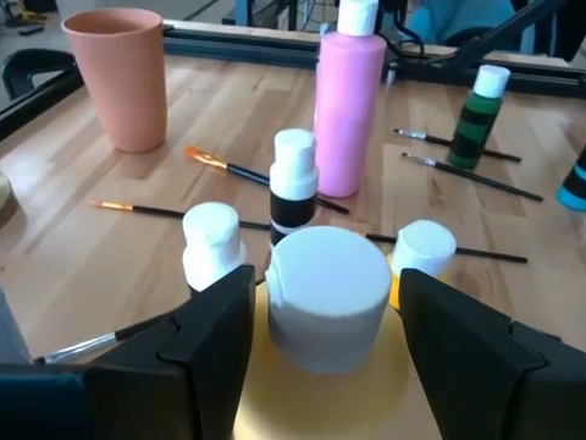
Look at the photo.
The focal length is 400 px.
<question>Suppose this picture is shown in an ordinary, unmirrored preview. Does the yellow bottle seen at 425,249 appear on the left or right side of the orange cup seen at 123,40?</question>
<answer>Right.</answer>
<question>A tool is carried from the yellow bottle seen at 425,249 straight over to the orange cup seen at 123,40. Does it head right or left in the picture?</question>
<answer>Left.</answer>
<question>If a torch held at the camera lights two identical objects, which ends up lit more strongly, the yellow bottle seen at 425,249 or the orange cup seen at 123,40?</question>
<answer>The yellow bottle.</answer>
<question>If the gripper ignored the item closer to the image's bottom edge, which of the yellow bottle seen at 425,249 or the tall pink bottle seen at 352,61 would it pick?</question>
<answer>The tall pink bottle.</answer>
